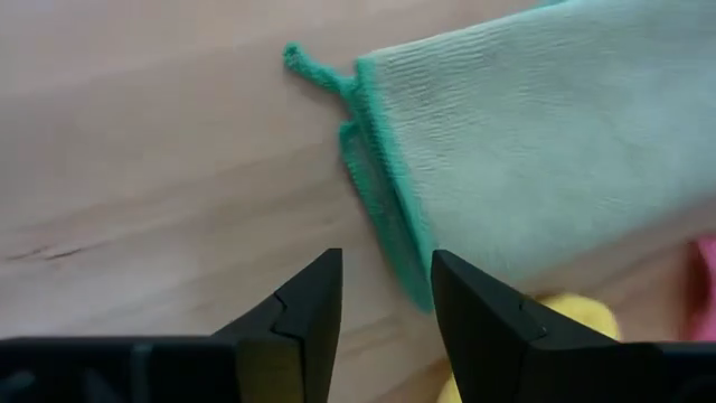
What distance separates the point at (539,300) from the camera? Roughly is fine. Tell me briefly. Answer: The depth of the point at (539,300) is 6 inches.
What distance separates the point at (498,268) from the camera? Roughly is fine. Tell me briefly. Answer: The depth of the point at (498,268) is 6 inches.
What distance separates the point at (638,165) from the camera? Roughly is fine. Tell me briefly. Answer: The depth of the point at (638,165) is 7 inches.
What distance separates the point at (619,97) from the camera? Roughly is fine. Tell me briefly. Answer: The depth of the point at (619,97) is 7 inches.
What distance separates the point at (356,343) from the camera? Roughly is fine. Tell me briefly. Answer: The depth of the point at (356,343) is 6 inches.
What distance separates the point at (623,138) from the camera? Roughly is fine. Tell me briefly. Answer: The depth of the point at (623,138) is 7 inches.
